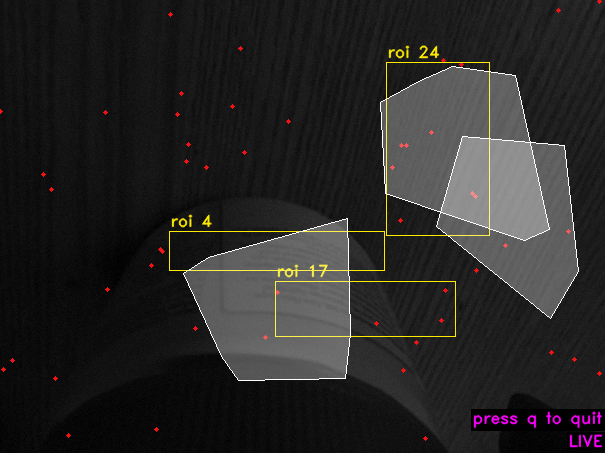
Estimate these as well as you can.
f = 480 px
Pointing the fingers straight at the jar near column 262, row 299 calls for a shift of 0.001 metres right and 0.033 metres up.
